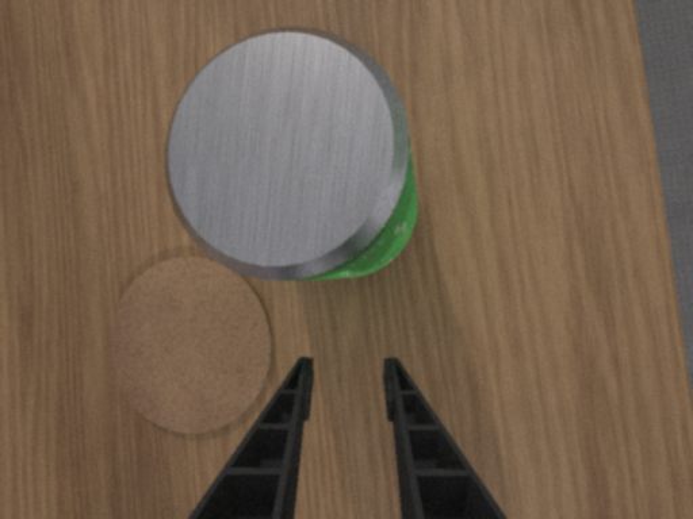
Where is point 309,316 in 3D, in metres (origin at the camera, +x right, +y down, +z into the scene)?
(-0.020, 0.031, 0.229)

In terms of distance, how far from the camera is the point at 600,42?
0.679ft

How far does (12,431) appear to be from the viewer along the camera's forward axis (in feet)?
0.857

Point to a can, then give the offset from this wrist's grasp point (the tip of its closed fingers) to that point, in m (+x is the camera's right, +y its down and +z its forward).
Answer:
(293, 158), offset (-0.016, -0.067, -0.036)

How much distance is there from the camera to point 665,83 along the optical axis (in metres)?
0.813

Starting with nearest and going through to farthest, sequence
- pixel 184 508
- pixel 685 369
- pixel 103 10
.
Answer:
pixel 685 369, pixel 184 508, pixel 103 10

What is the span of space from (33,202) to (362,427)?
240 millimetres

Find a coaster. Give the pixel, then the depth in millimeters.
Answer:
(191,345), 237 millimeters

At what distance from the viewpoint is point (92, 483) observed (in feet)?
0.820

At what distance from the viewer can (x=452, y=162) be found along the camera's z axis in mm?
218

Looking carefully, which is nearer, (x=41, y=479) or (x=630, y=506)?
(x=630, y=506)

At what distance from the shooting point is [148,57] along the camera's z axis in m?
0.252

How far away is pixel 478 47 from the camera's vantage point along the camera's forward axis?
21.7 centimetres

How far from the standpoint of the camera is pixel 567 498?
0.666ft

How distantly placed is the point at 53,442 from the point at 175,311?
0.114 m

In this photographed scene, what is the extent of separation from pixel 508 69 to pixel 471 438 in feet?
0.608

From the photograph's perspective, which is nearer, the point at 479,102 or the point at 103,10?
the point at 479,102

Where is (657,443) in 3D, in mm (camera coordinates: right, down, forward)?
(143, 85, 197)

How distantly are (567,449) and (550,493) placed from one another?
0.023 metres
